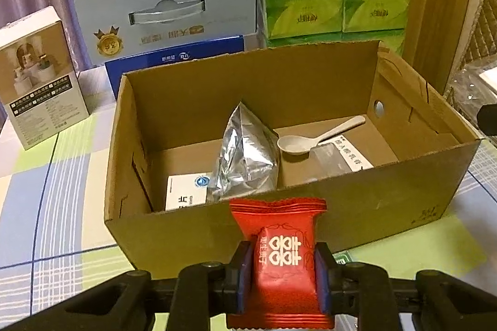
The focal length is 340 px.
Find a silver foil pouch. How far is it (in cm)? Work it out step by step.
Position in the image: (248, 164)
Endpoints: (220, 151), (279, 169)
Span in the image = √((279 − 220)² + (169 − 151)²) = 62 px
Real span ≈ 7.0 cm
Distance from the camera = focal length × real span ÷ span in the image = 340 × 7.0 ÷ 62 = 38.4 cm
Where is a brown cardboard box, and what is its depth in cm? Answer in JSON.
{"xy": [171, 116], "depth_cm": 41.9}
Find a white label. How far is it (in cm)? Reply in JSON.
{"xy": [186, 189], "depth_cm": 37.6}
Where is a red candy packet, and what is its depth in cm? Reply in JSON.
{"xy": [281, 299], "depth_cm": 13.3}
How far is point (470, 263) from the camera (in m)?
0.337
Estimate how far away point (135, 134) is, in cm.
35.2
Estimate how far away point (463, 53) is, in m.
0.907
